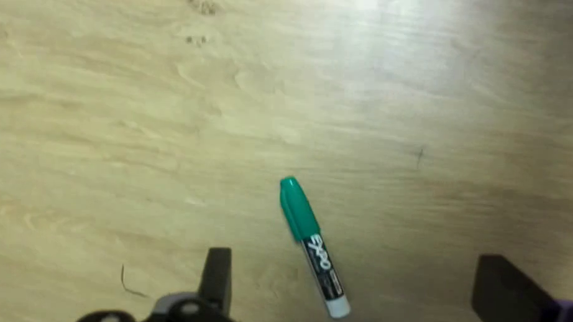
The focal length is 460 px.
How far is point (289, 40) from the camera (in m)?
0.34
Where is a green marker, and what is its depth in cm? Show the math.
Location: (323, 264)
Opposite edges: (284, 178), (341, 317)
Apparent span = sqrt((341 - 284)^2 + (317 - 178)^2) = 150 px
Physical span ≈ 12.9 cm
Distance = focal length * physical span / apparent span = 460 * 12.9 / 150 = 39.6 cm
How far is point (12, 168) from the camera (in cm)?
43.7
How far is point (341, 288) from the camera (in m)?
0.38
